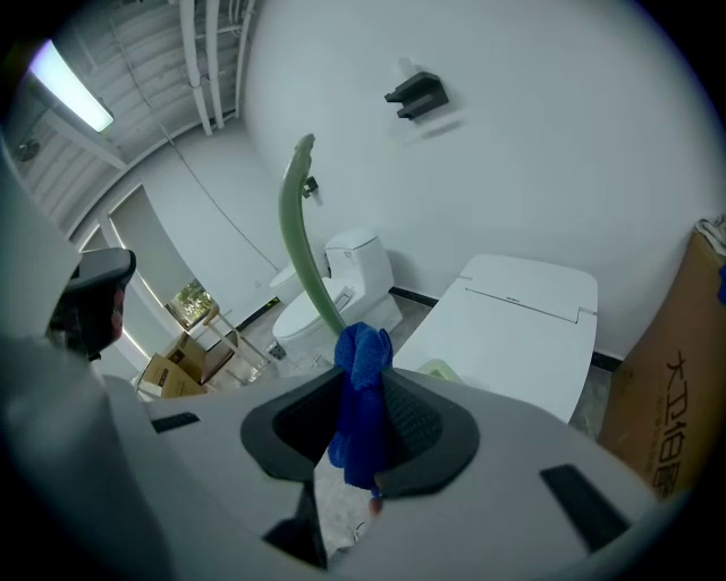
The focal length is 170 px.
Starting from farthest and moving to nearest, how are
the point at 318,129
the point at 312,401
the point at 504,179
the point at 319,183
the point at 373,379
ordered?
the point at 319,183 > the point at 318,129 > the point at 504,179 > the point at 373,379 > the point at 312,401

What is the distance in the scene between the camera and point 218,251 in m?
1.74

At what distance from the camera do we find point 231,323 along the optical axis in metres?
2.01

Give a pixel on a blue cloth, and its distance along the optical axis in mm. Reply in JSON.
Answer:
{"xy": [361, 390], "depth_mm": 96}

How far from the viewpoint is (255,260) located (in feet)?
6.65

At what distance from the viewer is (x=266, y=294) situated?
220.3cm

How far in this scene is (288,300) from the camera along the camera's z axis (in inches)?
65.06

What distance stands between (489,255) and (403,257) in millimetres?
556

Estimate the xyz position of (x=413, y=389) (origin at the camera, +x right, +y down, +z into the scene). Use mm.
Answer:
(25, 52, 78)

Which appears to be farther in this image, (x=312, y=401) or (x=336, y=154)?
(x=336, y=154)

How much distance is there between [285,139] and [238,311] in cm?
211.3

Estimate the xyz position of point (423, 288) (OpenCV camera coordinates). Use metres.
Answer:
(0.382, 0.008, 1.071)

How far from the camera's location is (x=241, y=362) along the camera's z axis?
1.50m

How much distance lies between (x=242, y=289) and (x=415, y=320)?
217.6cm

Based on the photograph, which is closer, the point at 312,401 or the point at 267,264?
the point at 312,401

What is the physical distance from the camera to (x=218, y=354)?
3.041 ft

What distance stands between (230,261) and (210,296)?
0.56m

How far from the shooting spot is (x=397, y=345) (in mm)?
1008
